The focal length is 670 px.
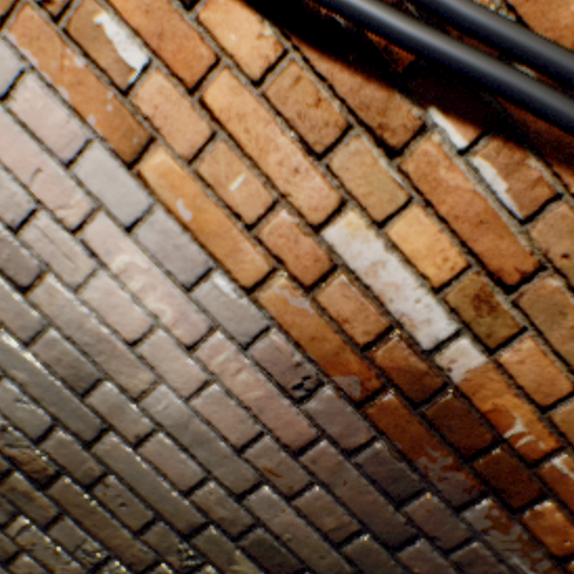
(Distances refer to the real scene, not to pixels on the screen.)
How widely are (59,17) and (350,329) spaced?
0.74 m

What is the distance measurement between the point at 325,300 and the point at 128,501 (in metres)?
0.70

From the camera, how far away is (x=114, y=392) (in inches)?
57.6

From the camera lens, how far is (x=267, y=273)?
4.27 ft

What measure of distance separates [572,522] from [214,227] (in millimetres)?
929

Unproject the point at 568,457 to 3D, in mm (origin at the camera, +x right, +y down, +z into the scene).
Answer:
(555, 338, 1243)

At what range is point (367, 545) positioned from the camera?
1420mm

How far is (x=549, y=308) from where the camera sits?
117 centimetres

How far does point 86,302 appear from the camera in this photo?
141 cm

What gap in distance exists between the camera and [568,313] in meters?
1.17

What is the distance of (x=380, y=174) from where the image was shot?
3.90 ft

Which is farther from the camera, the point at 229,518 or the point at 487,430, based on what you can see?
the point at 229,518

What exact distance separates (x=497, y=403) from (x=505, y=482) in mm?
184

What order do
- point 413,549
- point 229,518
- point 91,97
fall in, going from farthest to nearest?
1. point 229,518
2. point 413,549
3. point 91,97

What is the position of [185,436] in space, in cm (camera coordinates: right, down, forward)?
(-22, 34, 145)

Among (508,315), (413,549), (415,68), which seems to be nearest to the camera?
(415,68)

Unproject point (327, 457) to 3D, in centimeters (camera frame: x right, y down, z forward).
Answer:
(9, 37, 138)

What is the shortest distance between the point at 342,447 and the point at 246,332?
0.31m

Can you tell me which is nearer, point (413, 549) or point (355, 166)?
point (355, 166)

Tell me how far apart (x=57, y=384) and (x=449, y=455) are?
859mm

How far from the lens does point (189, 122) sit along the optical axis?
4.12 ft

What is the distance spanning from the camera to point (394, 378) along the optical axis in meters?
1.29

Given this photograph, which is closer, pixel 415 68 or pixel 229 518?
pixel 415 68
